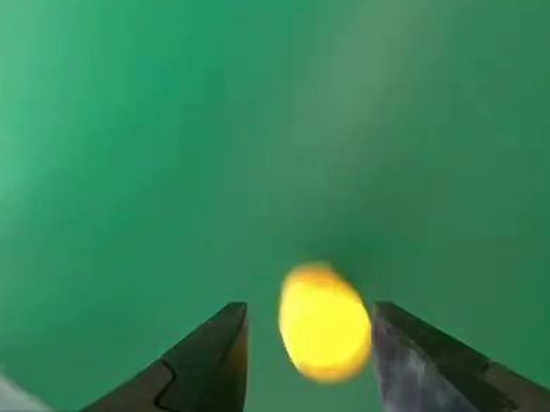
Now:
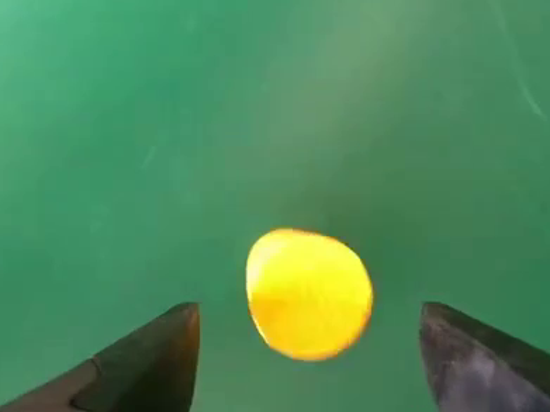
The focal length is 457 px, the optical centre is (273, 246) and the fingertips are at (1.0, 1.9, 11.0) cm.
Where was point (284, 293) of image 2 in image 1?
[306, 323]
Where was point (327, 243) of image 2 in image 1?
[334, 279]
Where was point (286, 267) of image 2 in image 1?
[306, 300]
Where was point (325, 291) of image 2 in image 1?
[334, 322]
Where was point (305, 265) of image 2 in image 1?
[319, 298]
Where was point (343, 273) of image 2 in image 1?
[347, 306]
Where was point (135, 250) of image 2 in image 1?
[195, 294]
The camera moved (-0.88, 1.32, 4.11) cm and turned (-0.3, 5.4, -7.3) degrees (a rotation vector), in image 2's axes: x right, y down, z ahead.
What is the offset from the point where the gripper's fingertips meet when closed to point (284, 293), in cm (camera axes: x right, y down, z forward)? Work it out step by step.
Match in image 1: (306, 323)
Lens distortion: small
Corrected for the turn = (306, 323) rotated by (0.3, -5.4, 7.3) degrees = (253, 321)
Shift in x = 253 - 284 = -31 px
Pixels from centre = 253 - 273 = -20 px
Depth = (focal length * move right - pixels from centre * move ahead) / shift = (457 * (-0.88) - (-20) * 4.11) / (-31) = (-402.16 - (-82.2)) / (-31) = -319.96 / (-31) = 10.3 cm
Right of the camera = (x - centre x) * depth / focal length = (284 - 273) * 10.3 / 457 = 0.2 cm
Down from the camera = (y - centre y) * depth / focal length = (293 - 246) * 10.3 / 457 = 1.1 cm
From the fingertips = (right, down, depth) - fingertips = (0.2, 1.1, 10.3) - (1.0, 1.9, 11.0) = (-0.8, -0.8, -0.7) cm
Would closing now pinch that exact spot? maybe
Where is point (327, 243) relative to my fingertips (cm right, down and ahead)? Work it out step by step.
Match in image 1: (334, 279)
Lens distortion: small
Corrected for the turn = (334, 279) rotated by (0.3, -5.4, 7.3) degrees = (286, 281)
Shift in x = 286 - 327 = -41 px
Pixels from centre = 286 - 273 = 13 px
Depth = (focal length * move right - pixels from centre * move ahead) / shift = (457 * (-0.88) - 13 * 4.11) / (-41) = (-402.16 - 53.43) / (-41) = -455.59 / (-41) = 11.1 cm
Right of the camera = (x - centre x) * depth / focal length = (327 - 273) * 11.1 / 457 = 1.3 cm
Down from the camera = (y - centre y) * depth / focal length = (243 - 246) * 11.1 / 457 = -0.1 cm
From the fingertips = (right, down, depth) - fingertips = (1.3, -0.1, 11.1) - (1.0, 1.9, 11.0) = (0.3, -2.0, 0.1) cm
Would closing now pinch that exact spot? maybe
